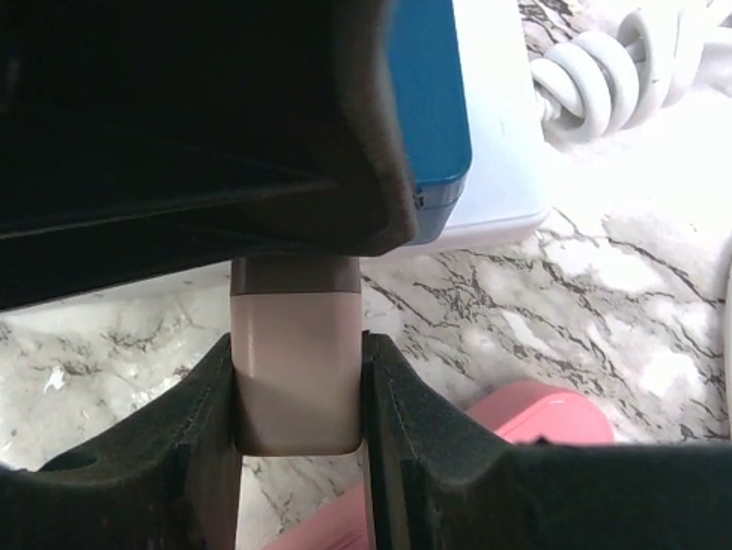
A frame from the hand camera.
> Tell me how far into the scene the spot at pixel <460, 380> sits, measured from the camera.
7.4 inches
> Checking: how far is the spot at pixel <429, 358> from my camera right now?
7.4 inches
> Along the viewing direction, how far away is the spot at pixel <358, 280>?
4.9 inches
